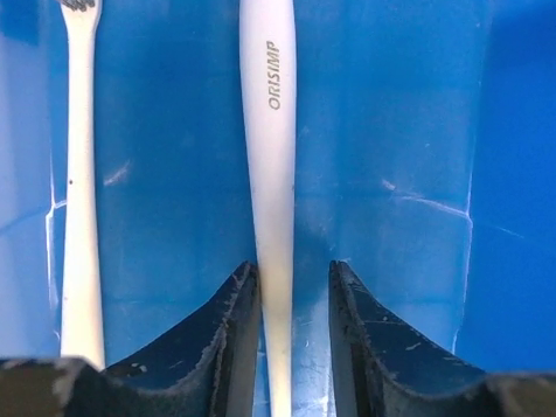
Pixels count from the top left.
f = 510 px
Input: Given 2.7 inches, is the point at x=367, y=151 nearer the camera than that?
Output: no
Input: Given 10 inches, is the point at x=328, y=394 nearer the camera than that?
Output: yes
Input: Given 10 inches, is the point at x=88, y=241 nearer the camera than that?
Output: yes
Input: Given 5 inches, is the point at x=235, y=380 nearer the camera than that?
Output: yes
Input: Given 2.4 inches, is the point at x=151, y=356 nearer the camera than that?
Output: no
Input: Given 3.2 inches, is the point at x=522, y=108 nearer the camera than that?
Output: no
Input: The point at x=460, y=43: more than 2.9 inches from the lens or not?
Output: yes
Input: Distance, the point at x=367, y=151 to the point at x=235, y=380, in inches? Digits only.
Output: 3.2
